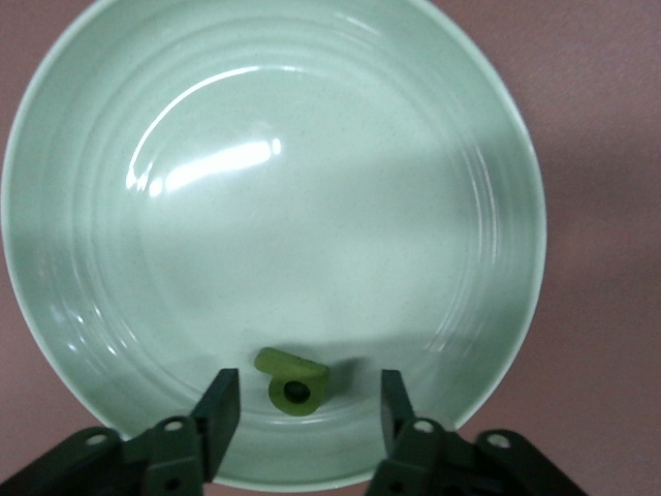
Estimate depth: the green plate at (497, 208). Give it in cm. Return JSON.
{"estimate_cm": 14.4}
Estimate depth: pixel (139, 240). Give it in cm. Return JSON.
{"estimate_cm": 16.7}
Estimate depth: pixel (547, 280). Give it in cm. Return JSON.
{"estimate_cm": 16.3}
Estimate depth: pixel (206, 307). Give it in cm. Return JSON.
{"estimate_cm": 17.1}
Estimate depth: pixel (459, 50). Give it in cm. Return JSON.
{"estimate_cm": 12.6}
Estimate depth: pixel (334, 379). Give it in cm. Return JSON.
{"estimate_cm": 17.2}
